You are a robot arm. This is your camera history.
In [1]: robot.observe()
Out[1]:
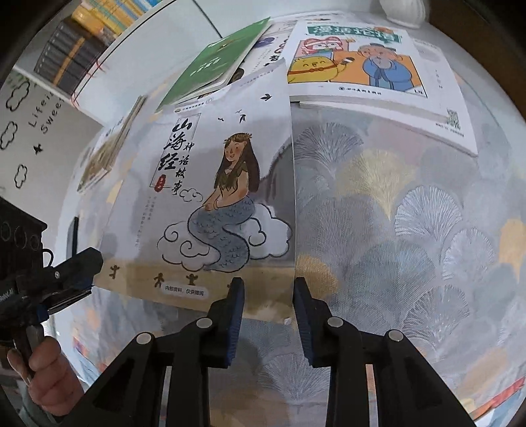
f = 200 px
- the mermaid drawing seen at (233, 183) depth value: 6.2 in.
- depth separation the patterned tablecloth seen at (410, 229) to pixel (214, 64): 5.1 in.
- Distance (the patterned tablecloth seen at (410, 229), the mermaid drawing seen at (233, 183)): 5.4 in.
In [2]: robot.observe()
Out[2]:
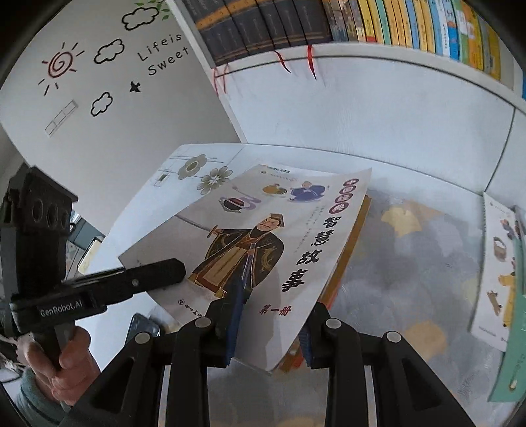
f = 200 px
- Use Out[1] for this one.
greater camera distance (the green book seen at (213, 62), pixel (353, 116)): The green book seen at (213, 62).
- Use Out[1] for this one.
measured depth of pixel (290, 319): 4.9 in.
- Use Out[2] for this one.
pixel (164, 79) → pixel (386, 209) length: 62.9 in.
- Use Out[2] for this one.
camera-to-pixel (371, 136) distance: 10.0 in.
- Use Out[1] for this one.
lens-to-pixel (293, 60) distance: 6.8 in.
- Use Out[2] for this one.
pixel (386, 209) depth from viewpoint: 8.8 in.
